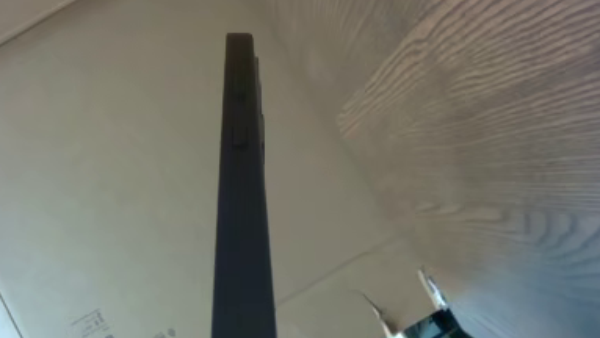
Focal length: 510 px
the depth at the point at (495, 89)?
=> 33.5 cm.
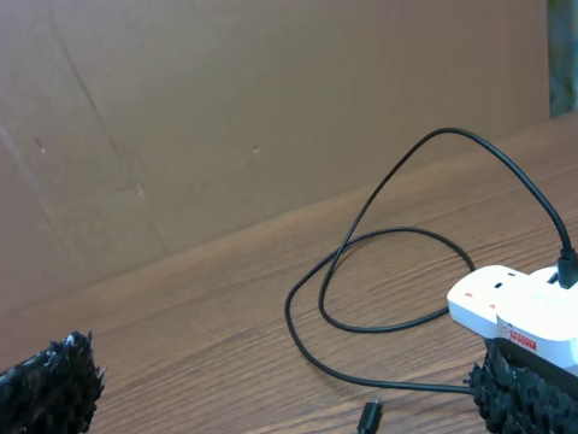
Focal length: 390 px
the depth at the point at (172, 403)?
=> 35.5 cm.
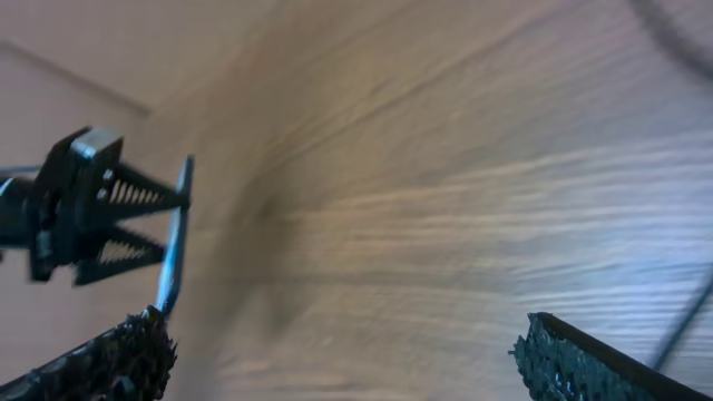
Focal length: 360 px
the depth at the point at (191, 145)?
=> 69.5 cm.
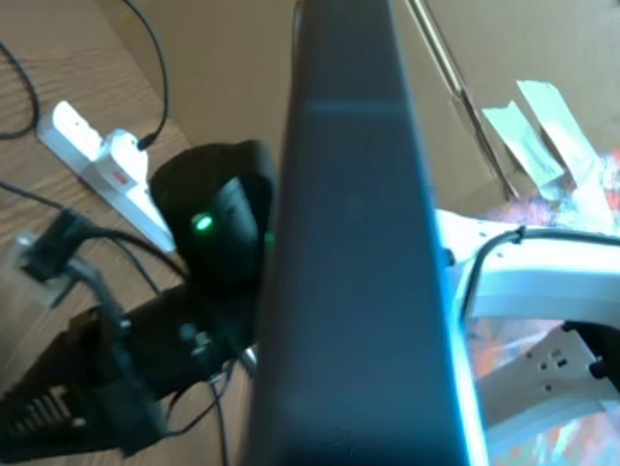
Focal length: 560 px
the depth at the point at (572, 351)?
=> 43.9 cm.
